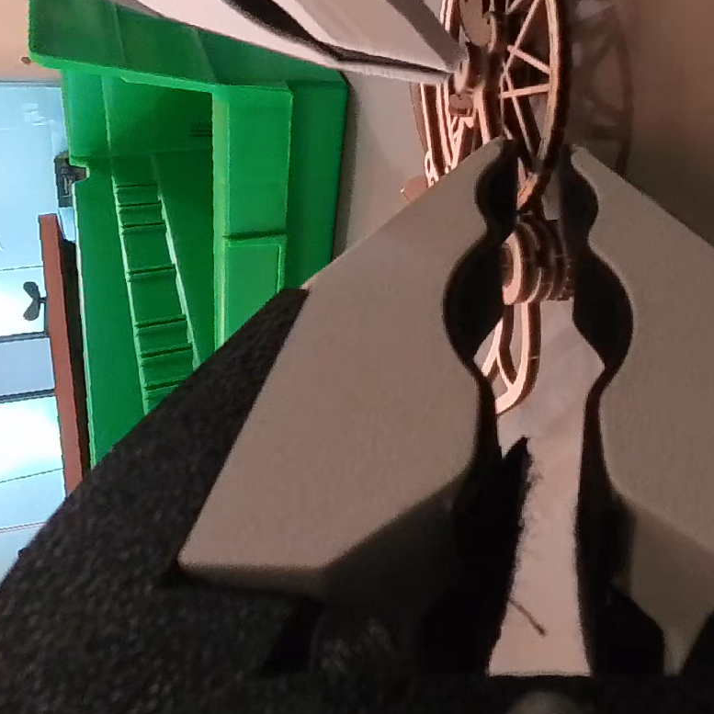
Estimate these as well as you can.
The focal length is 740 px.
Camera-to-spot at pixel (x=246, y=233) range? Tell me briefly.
29.9 cm, roughly.

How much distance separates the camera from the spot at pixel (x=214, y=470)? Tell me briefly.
8.0 cm.

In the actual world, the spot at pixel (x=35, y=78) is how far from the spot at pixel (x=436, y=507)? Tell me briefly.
Somewhere around 435.1 cm.

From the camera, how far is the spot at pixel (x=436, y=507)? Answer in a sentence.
It's roughly 7.3 cm from the lens.

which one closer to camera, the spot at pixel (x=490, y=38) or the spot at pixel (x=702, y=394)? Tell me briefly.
Should be the spot at pixel (x=702, y=394).

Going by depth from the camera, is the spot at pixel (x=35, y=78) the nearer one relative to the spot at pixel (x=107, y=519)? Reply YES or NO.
NO

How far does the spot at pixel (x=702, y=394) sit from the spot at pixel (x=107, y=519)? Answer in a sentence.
They're about 5.9 cm apart.

